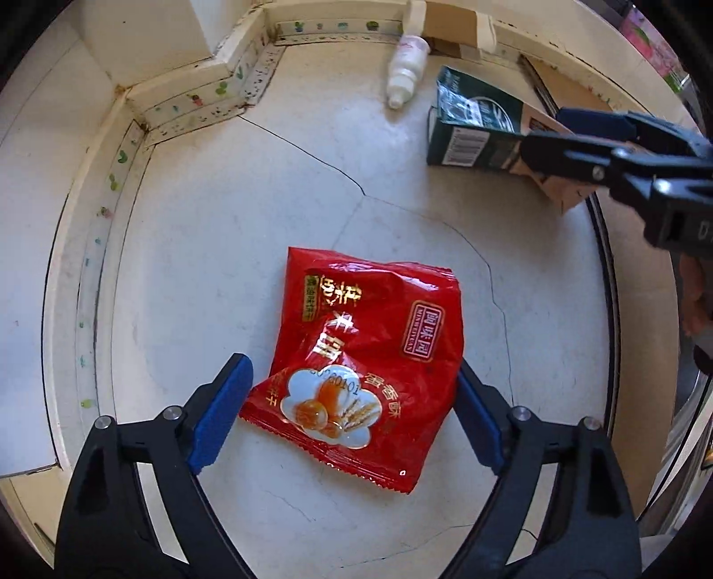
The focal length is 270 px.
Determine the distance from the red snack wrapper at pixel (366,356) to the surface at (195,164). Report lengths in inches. 6.5 inches
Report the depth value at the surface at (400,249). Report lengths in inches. 5.6 inches
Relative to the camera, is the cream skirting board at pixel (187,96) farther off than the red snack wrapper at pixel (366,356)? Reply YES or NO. YES
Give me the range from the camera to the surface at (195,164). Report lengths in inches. 6.1 inches
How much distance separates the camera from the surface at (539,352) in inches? 5.2 inches
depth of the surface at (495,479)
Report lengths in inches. 4.5 inches
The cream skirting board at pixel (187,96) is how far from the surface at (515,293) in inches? 10.0 inches
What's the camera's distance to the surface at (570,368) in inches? 5.1 inches
